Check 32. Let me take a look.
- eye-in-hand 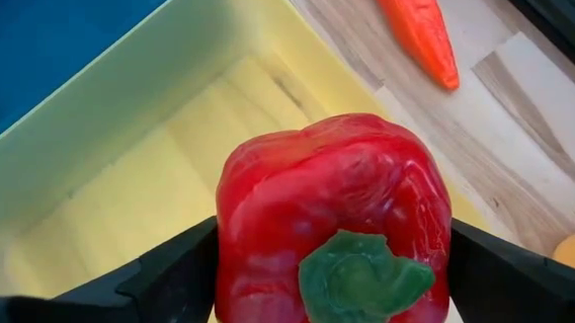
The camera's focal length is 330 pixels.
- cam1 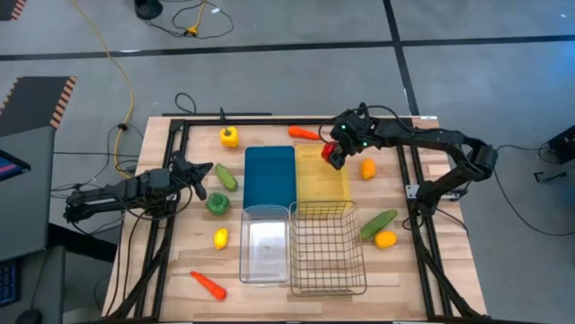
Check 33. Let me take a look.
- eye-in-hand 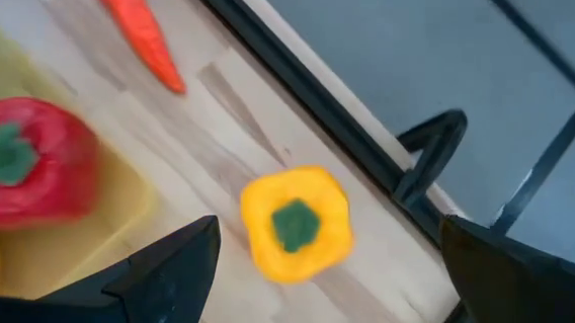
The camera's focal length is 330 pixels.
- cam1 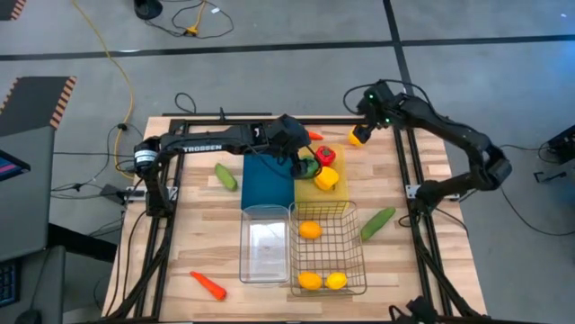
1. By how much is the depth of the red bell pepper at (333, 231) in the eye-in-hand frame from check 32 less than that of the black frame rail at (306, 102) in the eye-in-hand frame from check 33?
0.20 m
